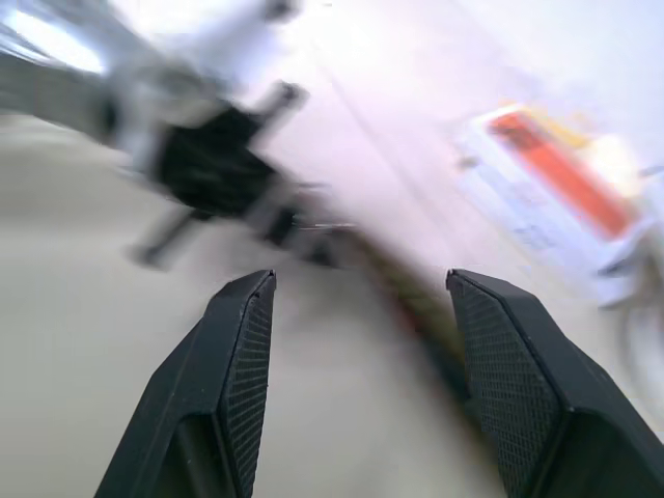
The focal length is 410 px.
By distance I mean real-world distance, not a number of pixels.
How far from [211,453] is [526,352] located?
0.170ft

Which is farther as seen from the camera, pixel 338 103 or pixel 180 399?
pixel 338 103

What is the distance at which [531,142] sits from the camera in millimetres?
419

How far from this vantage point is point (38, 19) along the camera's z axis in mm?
164

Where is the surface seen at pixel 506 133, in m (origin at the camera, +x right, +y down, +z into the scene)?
(0.183, -0.118, 0.413)

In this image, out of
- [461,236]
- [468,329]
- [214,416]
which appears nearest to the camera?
[214,416]

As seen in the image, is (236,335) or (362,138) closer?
(236,335)

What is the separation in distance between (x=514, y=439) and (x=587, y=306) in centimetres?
38.9

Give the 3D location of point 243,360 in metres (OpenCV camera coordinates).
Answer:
(-0.014, 0.019, 0.068)

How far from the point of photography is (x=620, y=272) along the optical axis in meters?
0.380

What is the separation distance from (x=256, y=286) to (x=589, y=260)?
0.390m

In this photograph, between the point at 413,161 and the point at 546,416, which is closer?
the point at 546,416

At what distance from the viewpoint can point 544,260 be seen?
0.407 m

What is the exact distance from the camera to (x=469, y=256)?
14.74 inches

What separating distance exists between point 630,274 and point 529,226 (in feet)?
0.334

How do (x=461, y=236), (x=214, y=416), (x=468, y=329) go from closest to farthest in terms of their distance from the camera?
(x=214, y=416)
(x=468, y=329)
(x=461, y=236)

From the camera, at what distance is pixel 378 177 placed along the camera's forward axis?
15.45 inches

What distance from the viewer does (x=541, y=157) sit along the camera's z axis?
407 millimetres

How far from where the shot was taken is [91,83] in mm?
187

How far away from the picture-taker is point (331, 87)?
17.42 inches

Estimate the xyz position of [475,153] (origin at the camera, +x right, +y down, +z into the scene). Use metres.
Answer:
(0.150, -0.096, 0.409)

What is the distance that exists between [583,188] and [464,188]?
11.2 cm

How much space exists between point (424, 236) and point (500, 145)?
0.401 ft
